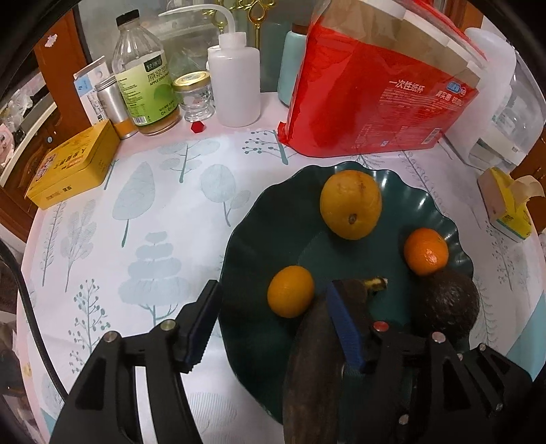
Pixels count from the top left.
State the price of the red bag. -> Can't tell from the photo
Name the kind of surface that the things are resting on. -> A table with a pale, leaf-patterned covering
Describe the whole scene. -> A dark green dish holding several pieces of fruit sits on a table with a pale, leaf-patterned covering. Bottles, a jar, a yellow box and a large red bag stand around the back of the table. Black gripper fingers reach in from the bottom of the view.
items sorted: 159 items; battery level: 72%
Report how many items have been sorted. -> 159 items have been sorted.
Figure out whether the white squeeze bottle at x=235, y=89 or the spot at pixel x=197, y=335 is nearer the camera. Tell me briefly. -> Should be the spot at pixel x=197, y=335.
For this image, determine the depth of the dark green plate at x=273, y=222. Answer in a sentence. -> It's 16.5 cm away.
